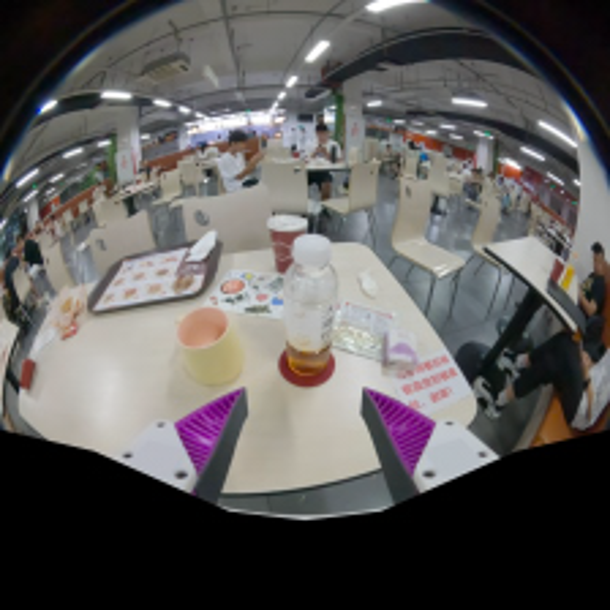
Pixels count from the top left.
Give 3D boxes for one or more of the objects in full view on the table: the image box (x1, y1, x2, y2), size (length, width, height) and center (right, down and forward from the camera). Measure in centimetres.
1. yellow cup: [177, 308, 245, 387]; [9.4, 9.0, 9.1]; [-14.2, 6.6, 33.9] cm

